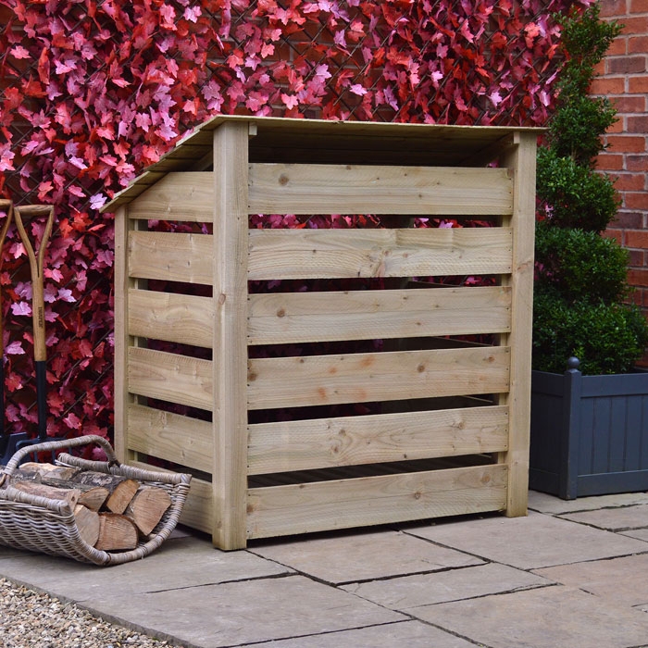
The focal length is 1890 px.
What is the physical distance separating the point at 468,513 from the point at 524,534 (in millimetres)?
341

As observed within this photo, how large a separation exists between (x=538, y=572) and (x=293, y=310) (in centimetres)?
115

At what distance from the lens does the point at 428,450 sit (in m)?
6.49

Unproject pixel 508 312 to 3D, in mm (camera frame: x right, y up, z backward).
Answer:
(653, 41, -6689)

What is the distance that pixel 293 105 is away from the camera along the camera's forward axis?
25.0 feet

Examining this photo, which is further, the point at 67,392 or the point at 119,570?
the point at 67,392

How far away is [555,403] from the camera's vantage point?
7.23 m

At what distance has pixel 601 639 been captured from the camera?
4705mm

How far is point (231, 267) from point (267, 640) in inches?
60.1

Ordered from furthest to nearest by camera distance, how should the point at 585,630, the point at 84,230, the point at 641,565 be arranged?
the point at 84,230 → the point at 641,565 → the point at 585,630

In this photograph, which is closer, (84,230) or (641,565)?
(641,565)

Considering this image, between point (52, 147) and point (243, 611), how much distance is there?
2530mm

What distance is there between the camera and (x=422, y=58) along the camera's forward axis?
8144 millimetres

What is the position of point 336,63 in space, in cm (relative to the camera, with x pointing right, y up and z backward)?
(5, 109, -789)

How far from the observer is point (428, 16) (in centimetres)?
809

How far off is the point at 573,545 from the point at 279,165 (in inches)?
61.8

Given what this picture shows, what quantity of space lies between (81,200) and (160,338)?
90 cm

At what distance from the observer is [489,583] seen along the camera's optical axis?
17.9 feet

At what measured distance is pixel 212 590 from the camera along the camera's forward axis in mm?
5285

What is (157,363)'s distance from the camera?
6.44m

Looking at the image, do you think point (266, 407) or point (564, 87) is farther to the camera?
point (564, 87)

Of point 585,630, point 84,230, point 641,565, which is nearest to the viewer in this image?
point 585,630

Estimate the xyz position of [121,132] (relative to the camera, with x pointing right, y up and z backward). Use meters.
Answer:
(-0.75, 0.71, -7.02)
